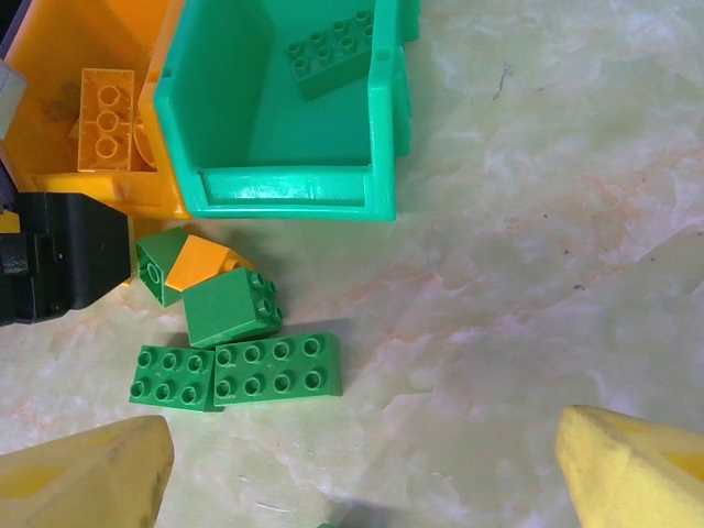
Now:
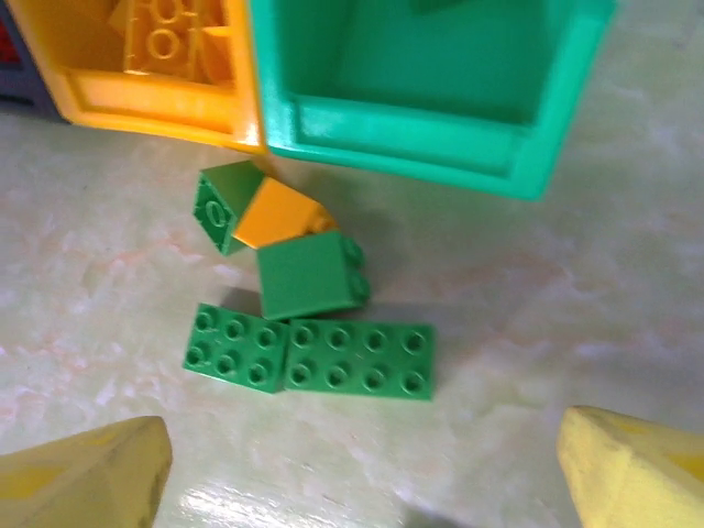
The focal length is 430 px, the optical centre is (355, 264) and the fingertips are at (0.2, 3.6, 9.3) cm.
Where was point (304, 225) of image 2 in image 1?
[218, 267]
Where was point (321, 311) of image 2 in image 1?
[240, 336]
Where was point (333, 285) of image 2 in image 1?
[243, 309]
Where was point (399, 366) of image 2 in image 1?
[302, 369]
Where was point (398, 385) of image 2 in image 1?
[302, 384]
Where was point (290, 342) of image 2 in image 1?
[216, 364]
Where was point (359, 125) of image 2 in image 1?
[251, 184]
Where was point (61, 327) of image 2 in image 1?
[30, 391]
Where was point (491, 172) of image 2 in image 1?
[353, 204]
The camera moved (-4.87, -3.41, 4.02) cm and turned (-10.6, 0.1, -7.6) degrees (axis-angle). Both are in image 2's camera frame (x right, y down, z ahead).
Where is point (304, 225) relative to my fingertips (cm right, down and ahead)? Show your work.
Same point in image 1: (218, 267)
Lens distortion: small
Without the rotation = (218, 267) rotated by (10.6, -0.1, 7.6) degrees = (221, 168)
Shift in x = 221 − 304 = -83 px
Pixels from centre = 221 − 355 = -134 px
Depth = (focal length × move right − pixels from centre × move ahead) / shift = (430 × (-4.87) − (-134) × 4.02) / (-83) = (-2094.1 − (-538.68)) / (-83) = -1555.42 / (-83) = 18.7 cm
Right of the camera = (x − centre x) × depth / focal length = (304 − 355) × 18.7 / 430 = -2.2 cm
Down from the camera = (y − centre y) × depth / focal length = (225 − 264) × 18.7 / 430 = -1.7 cm
From the fingertips = (right, down, depth) − fingertips = (-2.2, -1.7, 18.7) − (0.2, 3.6, 9.3) = (-2.4, -5.3, 9.4) cm
Between the fingers? no
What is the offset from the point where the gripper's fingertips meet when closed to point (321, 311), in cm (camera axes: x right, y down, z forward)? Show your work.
Same point in image 1: (240, 336)
Lens distortion: small
Without the rotation = (240, 336) rotated by (10.6, -0.1, 7.6) degrees = (237, 240)
Shift in x = 237 − 321 = -84 px
Pixels from centre = 237 − 355 = -118 px
Depth = (focal length × move right − pixels from centre × move ahead) / shift = (430 × (-4.87) − (-118) × 4.02) / (-84) = (-2094.1 − (-474.36)) / (-84) = -1619.74 / (-84) = 19.3 cm
Right of the camera = (x − centre x) × depth / focal length = (321 − 355) × 19.3 / 430 = -1.5 cm
Down from the camera = (y − centre y) × depth / focal length = (311 − 264) × 19.3 / 430 = 2.1 cm
From the fingertips = (right, down, depth) − fingertips = (-1.5, 2.1, 19.3) − (0.2, 3.6, 9.3) = (-1.7, -1.5, 10.0) cm
Between the fingers? no
